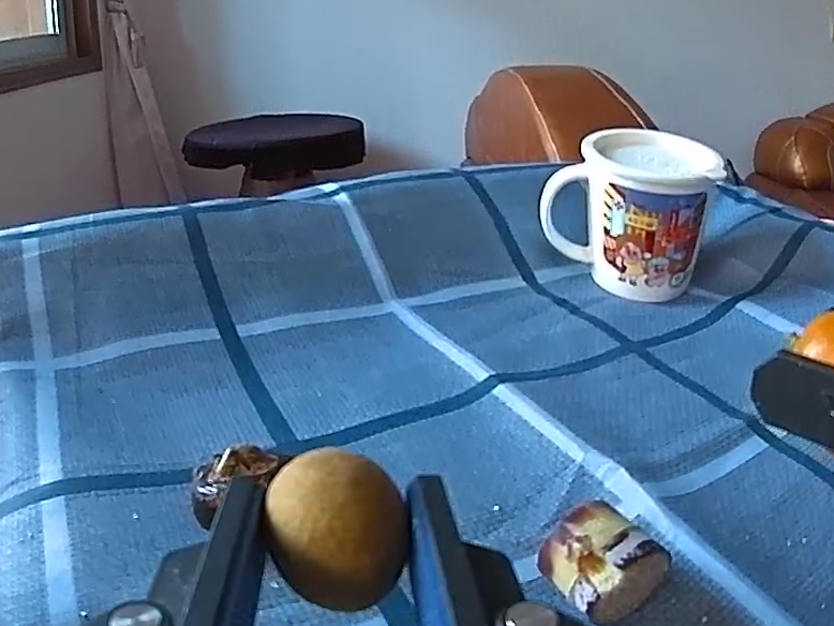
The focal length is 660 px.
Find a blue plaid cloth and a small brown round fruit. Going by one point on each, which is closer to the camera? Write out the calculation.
Blue plaid cloth: pixel (139, 369), depth ≈ 33.1 cm
Small brown round fruit: pixel (338, 530), depth ≈ 10.3 cm
Comparison: 10.3 < 33.1
Answer: small brown round fruit
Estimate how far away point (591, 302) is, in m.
0.407
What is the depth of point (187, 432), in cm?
29.5
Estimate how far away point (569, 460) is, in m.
0.256
